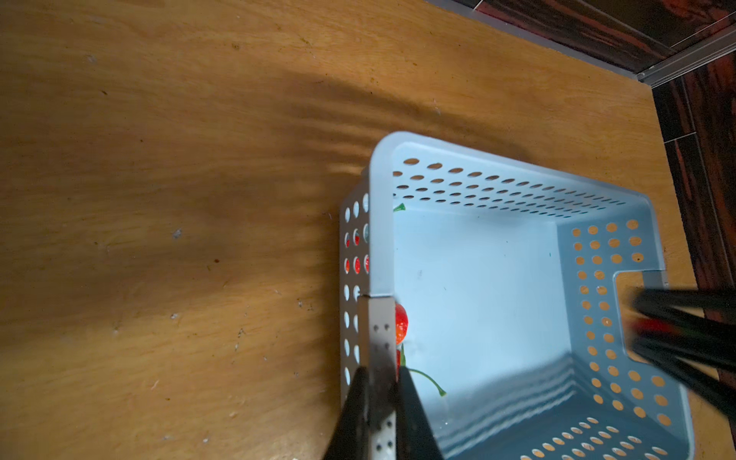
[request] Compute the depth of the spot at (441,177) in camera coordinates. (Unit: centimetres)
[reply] 15.6 cm, roughly.
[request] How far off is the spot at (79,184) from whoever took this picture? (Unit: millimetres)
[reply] 130 mm.
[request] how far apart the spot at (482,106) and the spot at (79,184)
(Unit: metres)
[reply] About 0.327 m apart.
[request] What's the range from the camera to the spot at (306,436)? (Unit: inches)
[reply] It's roughly 6.3 in from the lens.
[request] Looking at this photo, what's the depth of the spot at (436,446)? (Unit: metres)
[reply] The spot at (436,446) sits about 0.061 m away.
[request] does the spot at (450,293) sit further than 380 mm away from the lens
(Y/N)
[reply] N
